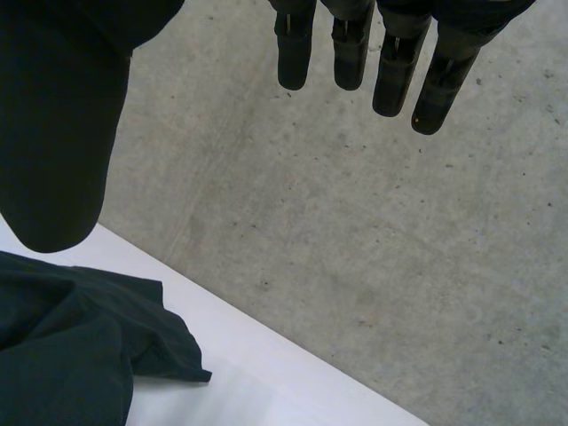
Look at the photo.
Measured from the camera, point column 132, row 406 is 400 mm away.
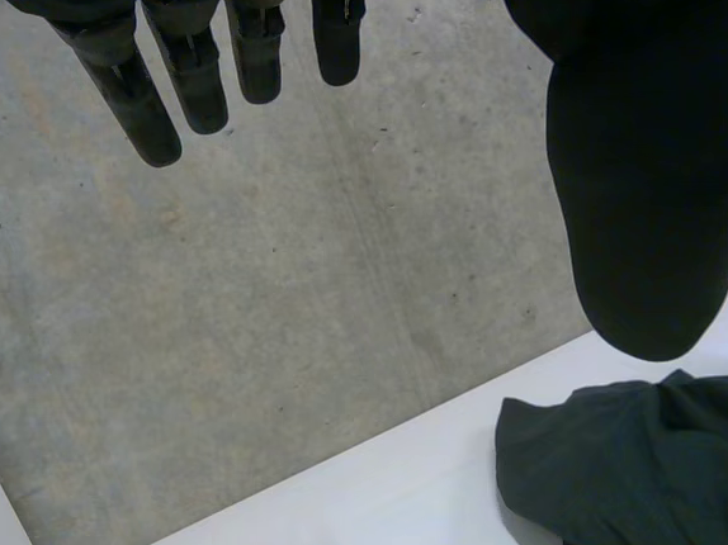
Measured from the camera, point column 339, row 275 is 725 mm away.
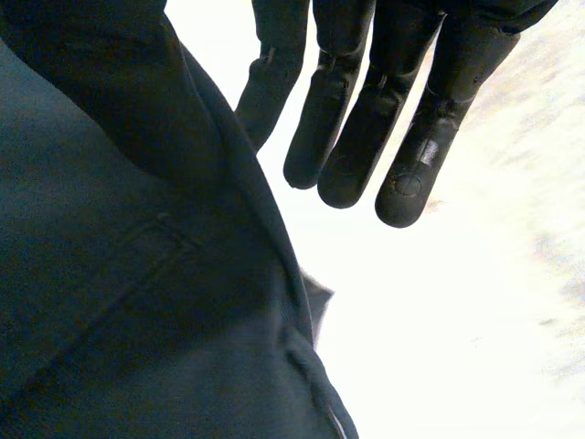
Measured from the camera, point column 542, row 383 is 449 mm away.
